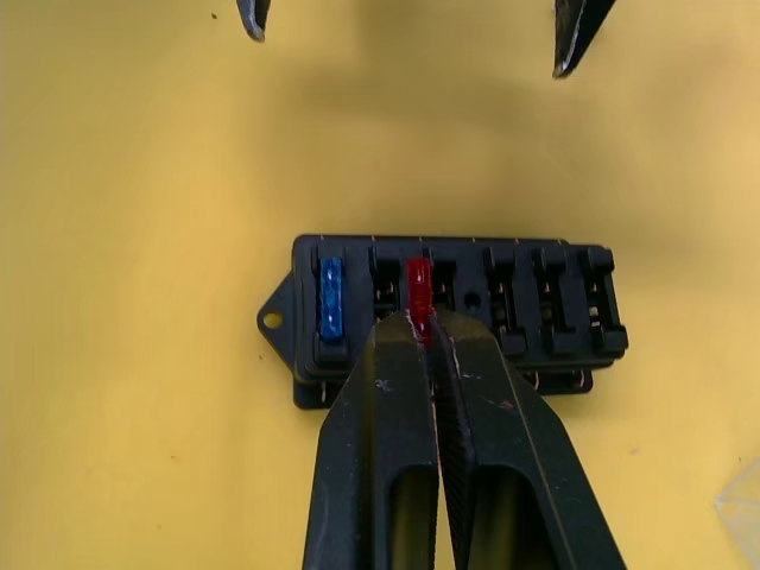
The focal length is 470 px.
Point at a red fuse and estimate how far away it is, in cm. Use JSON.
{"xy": [418, 266], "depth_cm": 11.1}
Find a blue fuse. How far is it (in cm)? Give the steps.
Position in the image: (330, 266)
Endpoints: (331, 258), (331, 340)
Apparent size = 340 - 258 = 82 px
Actual size: about 2.1 cm
Depth = focal length * actual size / apparent size = 470 * 2.1 / 82 = 12.0 cm
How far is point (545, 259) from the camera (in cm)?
13.0
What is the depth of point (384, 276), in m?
0.123
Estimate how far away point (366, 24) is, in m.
0.170
